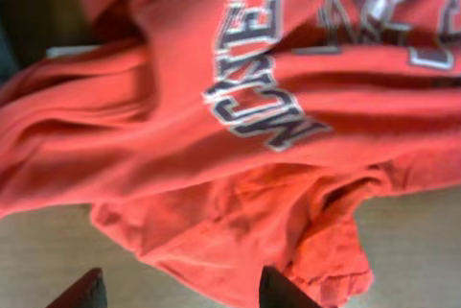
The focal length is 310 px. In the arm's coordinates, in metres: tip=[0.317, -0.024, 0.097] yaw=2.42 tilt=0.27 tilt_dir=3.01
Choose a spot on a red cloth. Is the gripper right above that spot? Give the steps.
Red cloth: pixel (225, 192)
Going straight down, the gripper lands at: (152, 194)
Error right in the picture ≈ 0.052 m
Error up in the picture ≈ -0.014 m
Picture right, in the arm's axes = (cos(yaw), sin(yaw)) = (cos(2.42), sin(2.42)) = (-0.751, 0.661)
Picture up, in the arm's axes = (-sin(yaw), cos(yaw)) = (-0.661, -0.751)
Move = error right * picture right + error up * picture up = 0.052 * (-0.751, 0.661) + (-0.014) * (-0.661, -0.751) = (-0.030, 0.045) m
New position = tip + move = (0.317, -0.024) + (-0.030, 0.045) = (0.287, 0.021) m
Length of the move = sqrt((-0.030)^2 + 0.045^2) = 0.054 m
Lined up (within 0.02 m)? 0.054 >= 0.02, so no
